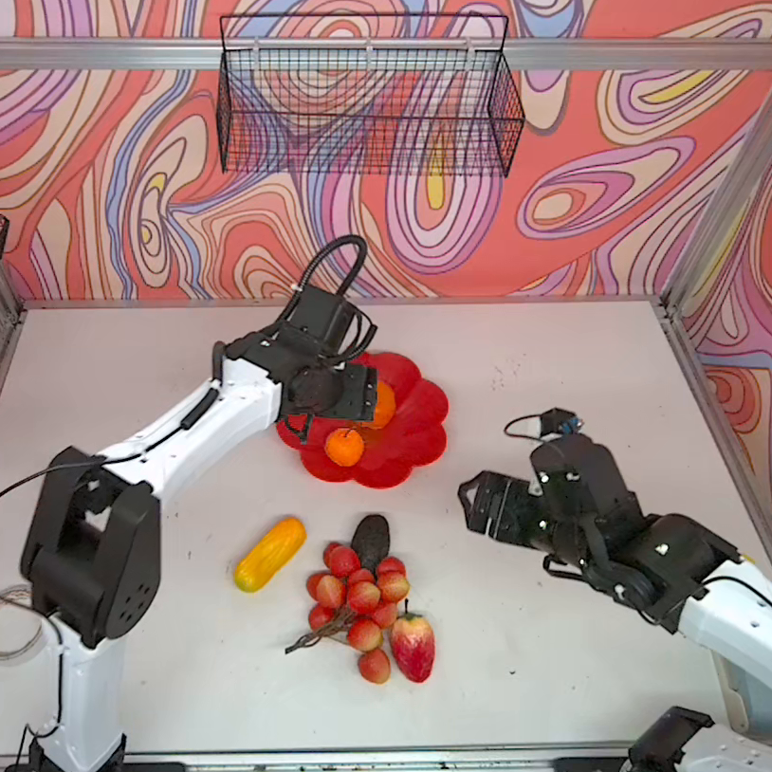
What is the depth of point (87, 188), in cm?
110.5
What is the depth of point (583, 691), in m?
0.829
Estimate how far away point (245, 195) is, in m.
1.123
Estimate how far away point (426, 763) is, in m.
0.780
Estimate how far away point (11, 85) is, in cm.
96.7
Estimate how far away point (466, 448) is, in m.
1.015
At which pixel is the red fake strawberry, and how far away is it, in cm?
(413, 639), 82.0 cm
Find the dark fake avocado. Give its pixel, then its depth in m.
(371, 539), 0.906 m
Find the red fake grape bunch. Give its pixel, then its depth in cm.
(351, 602), 81.1 cm
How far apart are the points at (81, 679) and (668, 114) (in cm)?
105.3
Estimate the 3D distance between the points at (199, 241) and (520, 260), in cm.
55.9
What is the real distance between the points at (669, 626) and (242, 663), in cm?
49.8
